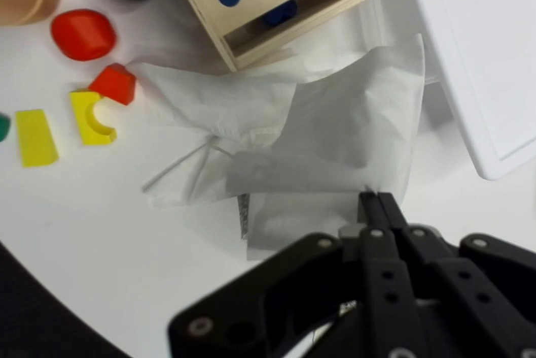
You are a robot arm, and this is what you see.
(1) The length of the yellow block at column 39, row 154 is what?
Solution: 6.3 cm
